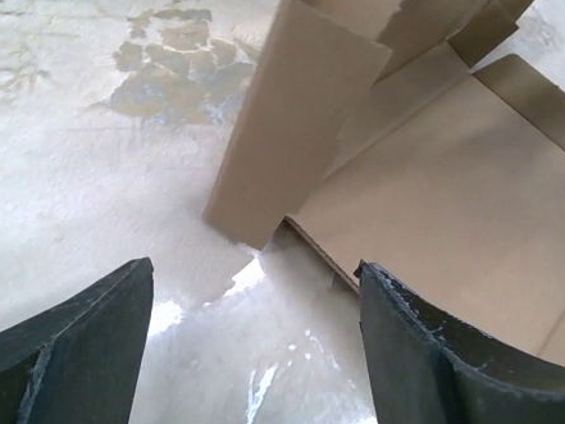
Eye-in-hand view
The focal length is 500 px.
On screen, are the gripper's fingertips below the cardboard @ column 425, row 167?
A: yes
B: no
A
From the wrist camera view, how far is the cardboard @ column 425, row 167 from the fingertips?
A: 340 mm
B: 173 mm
B
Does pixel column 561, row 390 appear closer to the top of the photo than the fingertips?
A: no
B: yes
A
